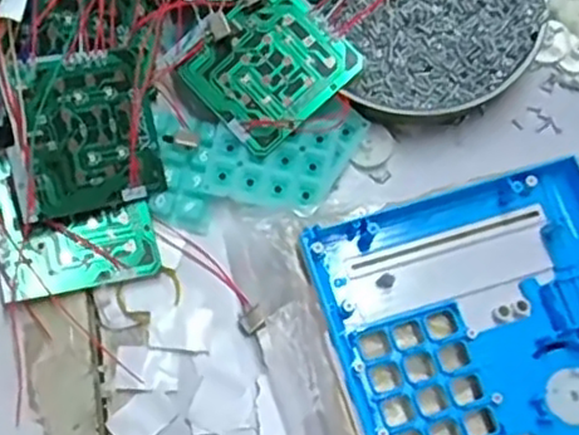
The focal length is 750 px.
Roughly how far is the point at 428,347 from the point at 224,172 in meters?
0.127

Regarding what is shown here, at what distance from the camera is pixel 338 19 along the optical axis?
397 millimetres

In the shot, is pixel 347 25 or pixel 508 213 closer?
pixel 508 213

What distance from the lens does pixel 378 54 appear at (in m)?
0.388

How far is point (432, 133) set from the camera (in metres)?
0.396

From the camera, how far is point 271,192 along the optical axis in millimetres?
366

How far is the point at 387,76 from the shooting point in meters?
0.384

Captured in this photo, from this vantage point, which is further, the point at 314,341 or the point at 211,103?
the point at 211,103

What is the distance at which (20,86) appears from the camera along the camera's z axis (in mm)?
326

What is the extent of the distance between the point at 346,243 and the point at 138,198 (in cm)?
10.3

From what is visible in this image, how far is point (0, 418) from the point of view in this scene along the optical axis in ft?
1.080

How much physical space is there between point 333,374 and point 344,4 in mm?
195

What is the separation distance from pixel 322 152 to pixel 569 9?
0.537 feet

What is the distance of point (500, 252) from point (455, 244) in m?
0.021

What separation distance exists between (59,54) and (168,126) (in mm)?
67

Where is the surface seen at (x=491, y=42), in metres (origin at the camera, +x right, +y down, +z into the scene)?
(0.103, -0.090, 0.390)

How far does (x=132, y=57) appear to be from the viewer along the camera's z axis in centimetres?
36.1

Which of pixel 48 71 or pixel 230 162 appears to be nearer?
pixel 48 71

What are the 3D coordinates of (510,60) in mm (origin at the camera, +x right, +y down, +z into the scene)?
(111, -79, 387)

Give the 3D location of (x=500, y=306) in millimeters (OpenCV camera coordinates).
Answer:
(93, 39, 339)

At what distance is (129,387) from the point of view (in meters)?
0.345
